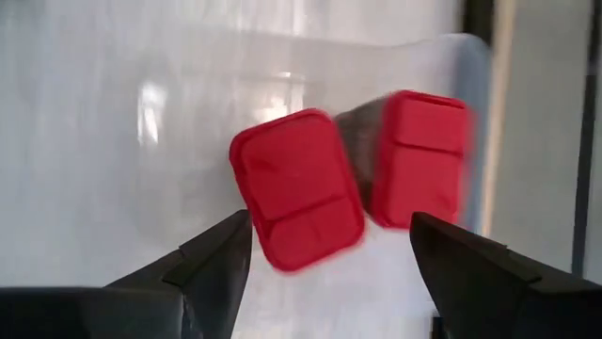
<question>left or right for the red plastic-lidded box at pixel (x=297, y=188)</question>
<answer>Left</answer>
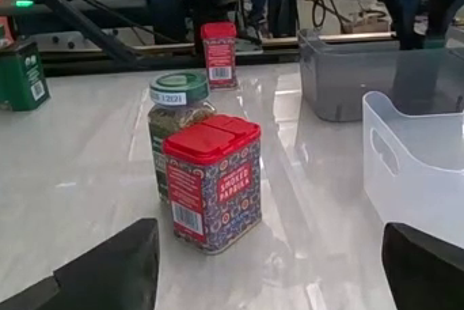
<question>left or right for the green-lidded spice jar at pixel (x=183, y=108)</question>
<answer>Left</answer>
